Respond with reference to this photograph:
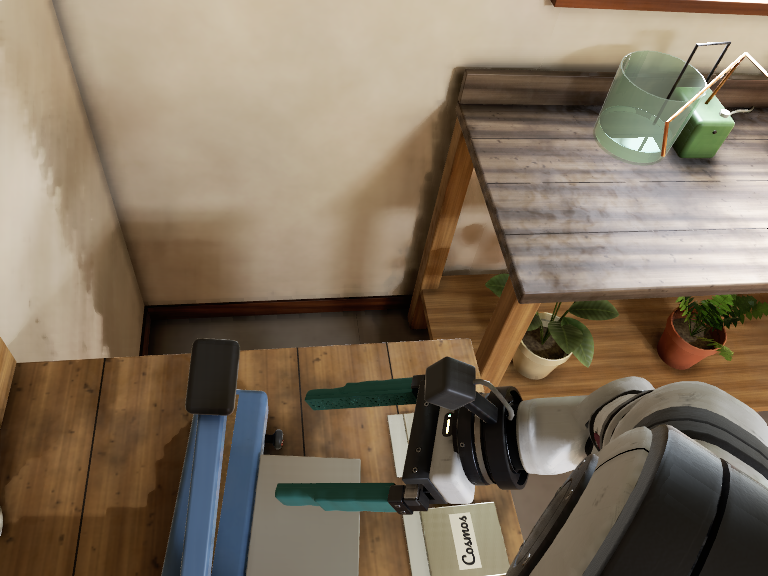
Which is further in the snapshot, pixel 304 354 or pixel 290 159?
pixel 290 159

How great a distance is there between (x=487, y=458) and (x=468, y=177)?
41.47 inches

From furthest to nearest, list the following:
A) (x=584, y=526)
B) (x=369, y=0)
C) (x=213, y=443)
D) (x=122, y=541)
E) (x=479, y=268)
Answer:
(x=479, y=268), (x=369, y=0), (x=122, y=541), (x=213, y=443), (x=584, y=526)

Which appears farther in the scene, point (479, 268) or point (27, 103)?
point (479, 268)

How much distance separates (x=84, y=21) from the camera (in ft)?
3.596

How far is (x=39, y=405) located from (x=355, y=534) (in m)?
0.408

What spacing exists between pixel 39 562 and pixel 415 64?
3.371 feet

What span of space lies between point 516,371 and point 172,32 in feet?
3.499

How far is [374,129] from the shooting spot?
1367 mm

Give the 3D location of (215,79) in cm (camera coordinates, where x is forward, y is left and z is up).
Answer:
(121.9, 32.3, 40.0)

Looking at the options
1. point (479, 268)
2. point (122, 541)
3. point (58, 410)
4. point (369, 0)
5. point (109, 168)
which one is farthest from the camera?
point (479, 268)

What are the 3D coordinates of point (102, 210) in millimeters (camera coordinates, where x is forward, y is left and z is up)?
(1333, 590, 162)

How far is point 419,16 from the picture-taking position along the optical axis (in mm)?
1174

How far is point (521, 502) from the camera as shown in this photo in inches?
62.10

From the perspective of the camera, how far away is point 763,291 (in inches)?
43.01

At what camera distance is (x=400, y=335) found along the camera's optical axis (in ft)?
6.047

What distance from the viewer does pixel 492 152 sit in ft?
3.947

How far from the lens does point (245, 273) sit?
66.35 inches

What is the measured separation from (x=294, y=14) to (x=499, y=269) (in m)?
0.952

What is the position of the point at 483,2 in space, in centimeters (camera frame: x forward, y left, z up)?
(117.0, -18.3, 52.5)

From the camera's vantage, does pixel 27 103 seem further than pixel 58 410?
Yes

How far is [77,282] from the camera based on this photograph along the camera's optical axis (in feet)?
3.741

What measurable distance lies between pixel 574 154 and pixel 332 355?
67.8 cm
